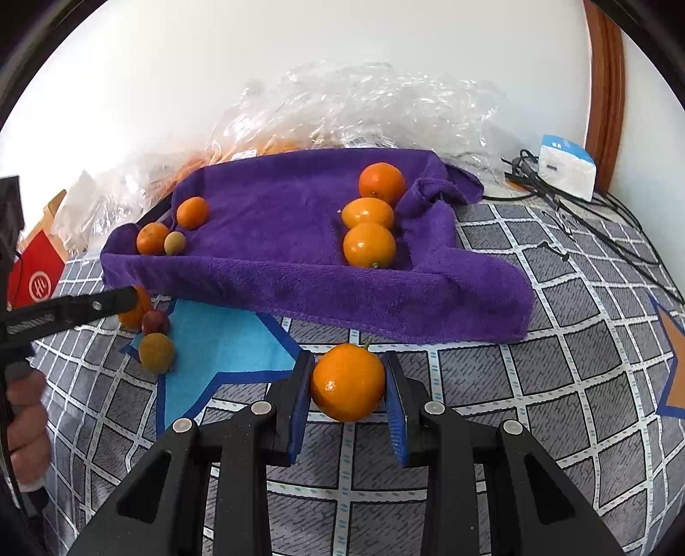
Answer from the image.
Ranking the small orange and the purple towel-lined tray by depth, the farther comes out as the purple towel-lined tray.
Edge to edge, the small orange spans 3.0 cm.
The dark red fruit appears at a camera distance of 15.0 cm.
